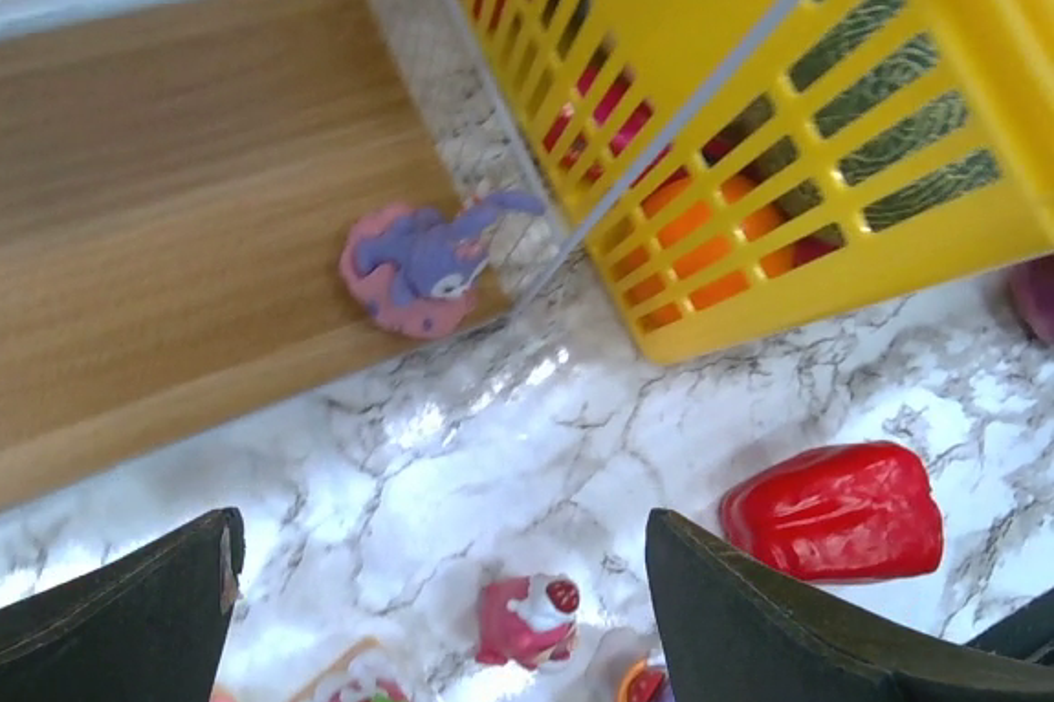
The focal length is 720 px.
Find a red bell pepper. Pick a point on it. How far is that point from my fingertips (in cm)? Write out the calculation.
Where the fingertips would meet: at (441, 528), depth ≈ 14.9 cm
Red bell pepper: at (844, 512), depth ≈ 31.8 cm
Forward = object depth − fingertip depth = 31.8 − 14.9 = 16.9 cm
Right of the fingertips ≈ 17.2 cm
Down from the fingertips ≈ 1.5 cm
Total distance = √(forward² + right² + down²) = √(16.9² + 17.2² + 1.5²) = 24.2 cm
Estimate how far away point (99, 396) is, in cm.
28.9
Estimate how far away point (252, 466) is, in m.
0.312
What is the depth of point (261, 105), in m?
0.328
